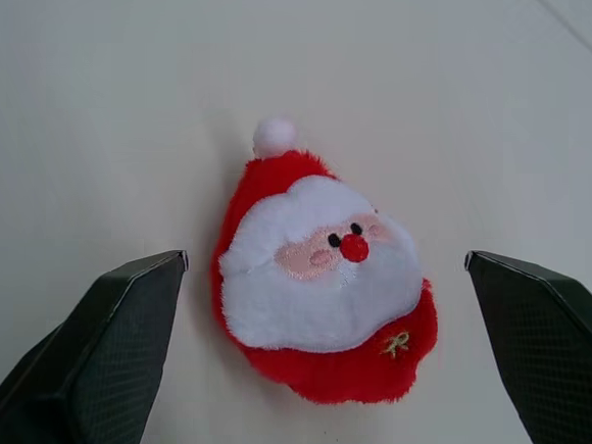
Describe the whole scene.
A plush Santa face with a fluffy white beard, a red nose and a white pom-pom lies on a plain, pale surface. Two dark gripper fingers reach in from the lower left and lower right, one on each side of the toy.

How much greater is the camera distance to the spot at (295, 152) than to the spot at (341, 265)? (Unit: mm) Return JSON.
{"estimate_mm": 22}

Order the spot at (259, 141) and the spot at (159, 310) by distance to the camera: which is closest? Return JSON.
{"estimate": "spot at (159, 310)"}

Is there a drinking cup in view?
No, there isn't.

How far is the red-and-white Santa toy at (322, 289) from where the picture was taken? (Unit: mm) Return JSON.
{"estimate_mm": 114}

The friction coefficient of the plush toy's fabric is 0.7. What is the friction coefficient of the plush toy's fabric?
0.7

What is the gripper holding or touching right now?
Nothing.

